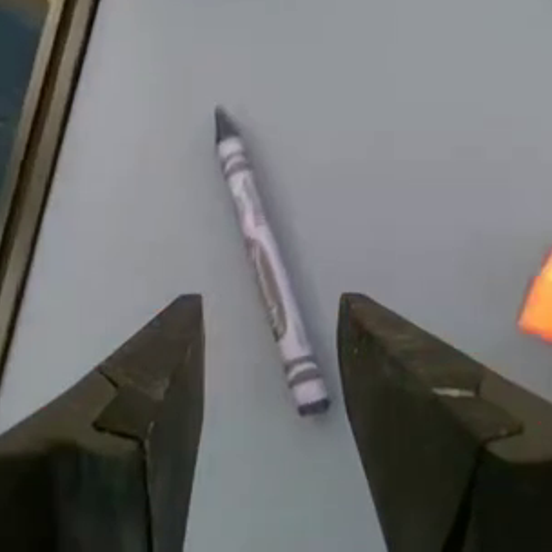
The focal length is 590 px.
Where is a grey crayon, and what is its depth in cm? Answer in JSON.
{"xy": [267, 267], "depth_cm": 16.4}
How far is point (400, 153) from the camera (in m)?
0.161
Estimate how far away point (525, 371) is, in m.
0.137
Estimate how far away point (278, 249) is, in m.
0.167
